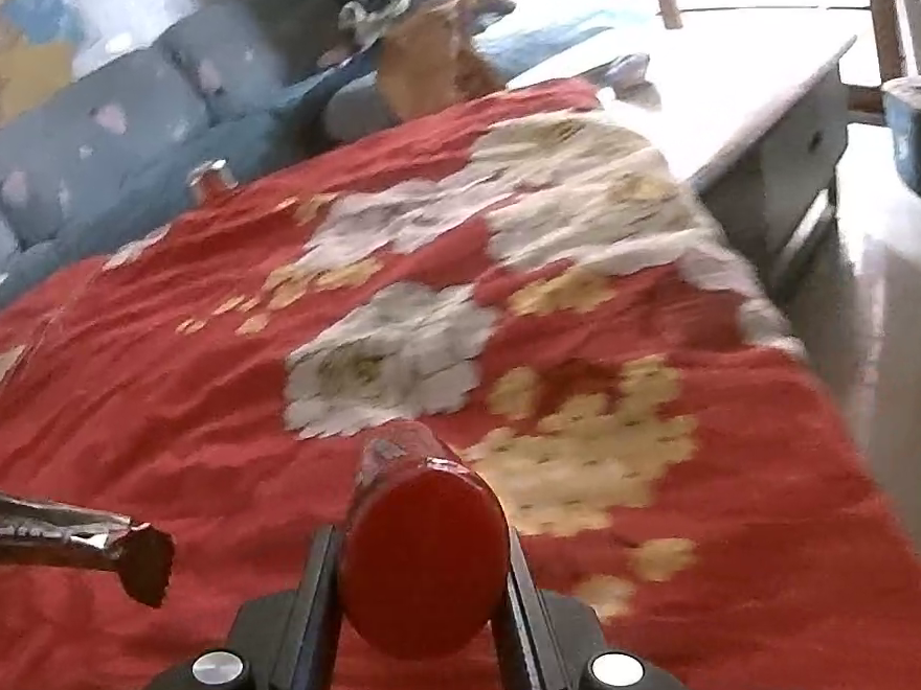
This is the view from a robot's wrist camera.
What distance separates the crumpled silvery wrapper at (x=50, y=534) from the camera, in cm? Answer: It's roughly 13.4 cm from the lens.
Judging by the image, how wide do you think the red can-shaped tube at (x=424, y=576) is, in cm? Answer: 2.7 cm
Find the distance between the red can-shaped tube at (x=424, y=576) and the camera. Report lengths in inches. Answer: 3.8 in, roughly.
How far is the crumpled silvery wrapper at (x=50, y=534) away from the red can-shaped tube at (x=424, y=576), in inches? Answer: 3.8 in
